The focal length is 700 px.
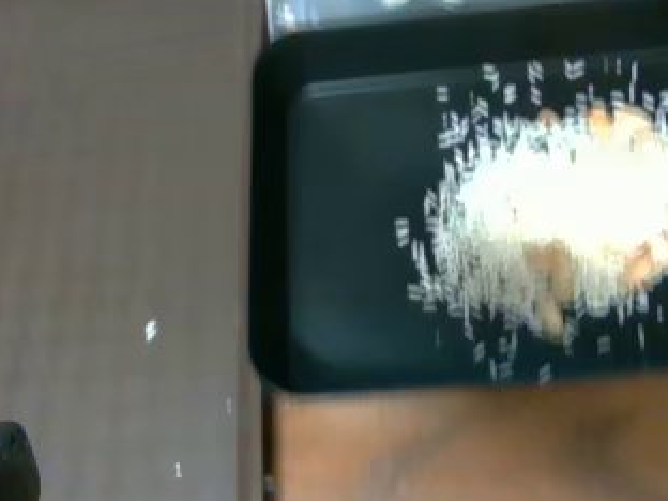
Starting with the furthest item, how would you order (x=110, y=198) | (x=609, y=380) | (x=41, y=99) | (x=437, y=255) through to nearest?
(x=41, y=99)
(x=110, y=198)
(x=437, y=255)
(x=609, y=380)

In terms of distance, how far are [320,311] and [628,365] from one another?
14.0 cm

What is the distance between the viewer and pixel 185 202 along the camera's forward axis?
0.36 metres

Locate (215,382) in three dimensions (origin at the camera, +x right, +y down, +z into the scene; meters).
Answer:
(-0.054, 0.060, 0.324)

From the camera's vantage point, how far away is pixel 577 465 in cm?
29.1

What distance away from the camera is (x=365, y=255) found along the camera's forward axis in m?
0.34

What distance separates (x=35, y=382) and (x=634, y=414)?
0.898 ft

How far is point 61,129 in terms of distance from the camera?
0.39 m

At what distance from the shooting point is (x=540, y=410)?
301mm

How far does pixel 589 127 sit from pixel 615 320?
9.9 centimetres

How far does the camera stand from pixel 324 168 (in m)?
0.36

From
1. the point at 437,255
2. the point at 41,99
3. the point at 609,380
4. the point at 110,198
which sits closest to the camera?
the point at 609,380

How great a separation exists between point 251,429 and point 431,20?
21.4cm

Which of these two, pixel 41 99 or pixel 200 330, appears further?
pixel 41 99

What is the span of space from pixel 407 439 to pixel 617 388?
0.09m

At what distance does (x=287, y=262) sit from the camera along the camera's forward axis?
1.118ft

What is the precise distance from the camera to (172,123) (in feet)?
1.25

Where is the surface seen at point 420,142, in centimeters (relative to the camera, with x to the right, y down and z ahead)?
(4.5, -5.6, 35.6)

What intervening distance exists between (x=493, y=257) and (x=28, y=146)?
26.0 centimetres

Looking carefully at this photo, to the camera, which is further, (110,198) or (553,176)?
(110,198)

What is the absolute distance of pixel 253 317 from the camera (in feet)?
0.99

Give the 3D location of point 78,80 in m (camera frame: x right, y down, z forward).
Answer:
(-0.147, -0.098, 0.402)

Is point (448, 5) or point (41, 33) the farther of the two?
point (41, 33)
